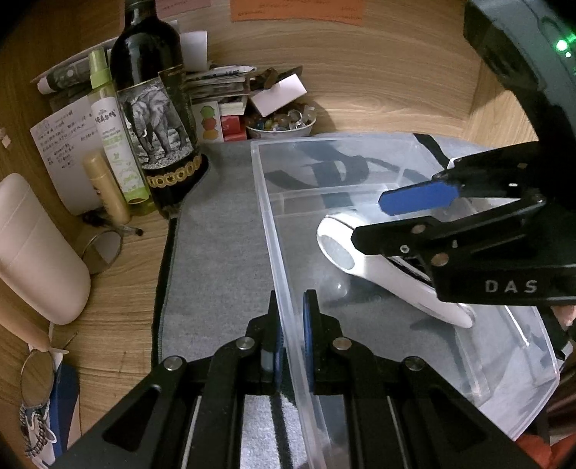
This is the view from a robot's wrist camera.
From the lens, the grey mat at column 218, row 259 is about 20.4 centimetres away.
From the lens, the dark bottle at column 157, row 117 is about 16.4 centimetres away.
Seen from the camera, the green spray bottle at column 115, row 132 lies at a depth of 18.2 centimetres.
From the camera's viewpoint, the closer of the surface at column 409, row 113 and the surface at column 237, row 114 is the surface at column 237, row 114.
